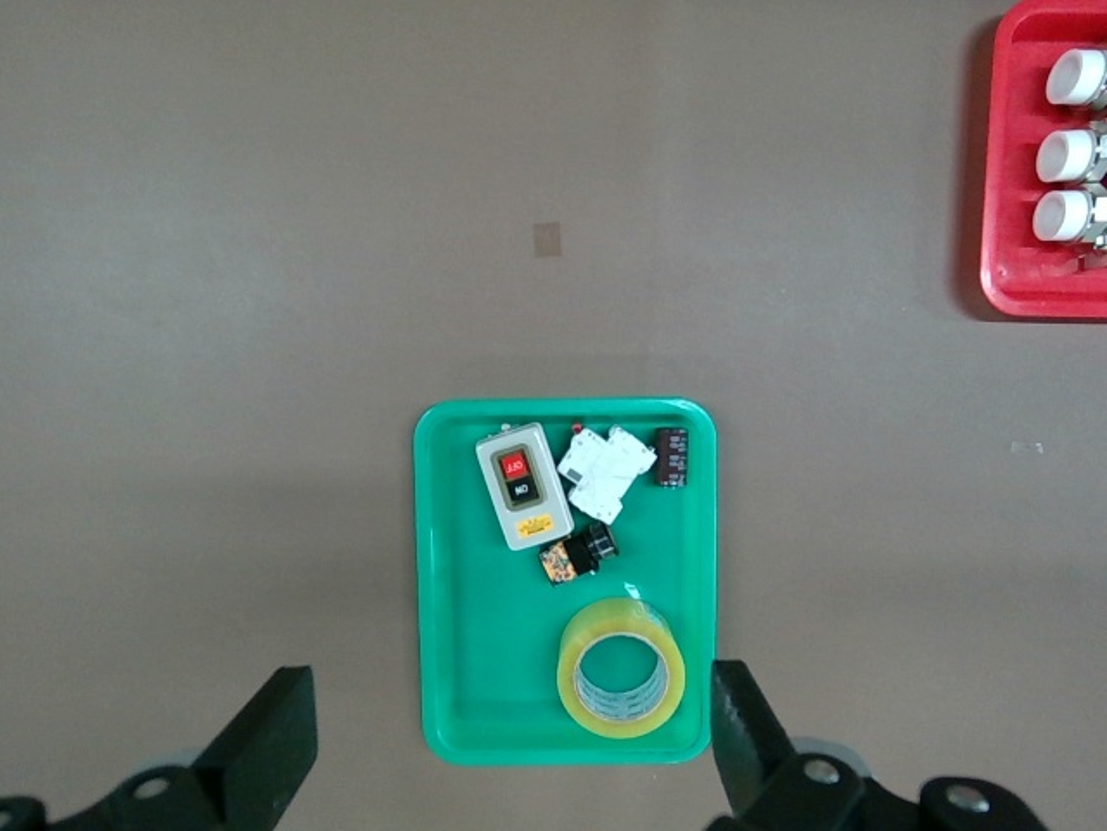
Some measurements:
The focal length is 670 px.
The green plastic tray at [493, 618] width?
The true width of the green plastic tray at [493, 618] is 26.3 centimetres.
The tape width?
The true width of the tape is 10.9 centimetres.
